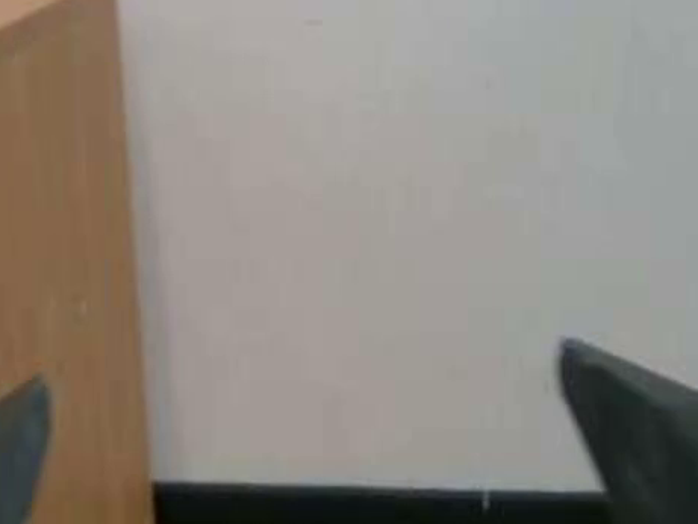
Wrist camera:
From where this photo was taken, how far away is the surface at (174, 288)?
Approximately 0.722 m
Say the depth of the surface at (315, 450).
Approximately 0.793 m
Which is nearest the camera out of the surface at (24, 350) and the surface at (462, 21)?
The surface at (24, 350)
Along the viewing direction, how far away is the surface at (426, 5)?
Approximately 0.671 m
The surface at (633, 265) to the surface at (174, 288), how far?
Approximately 0.448 m
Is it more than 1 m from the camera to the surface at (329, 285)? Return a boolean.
False
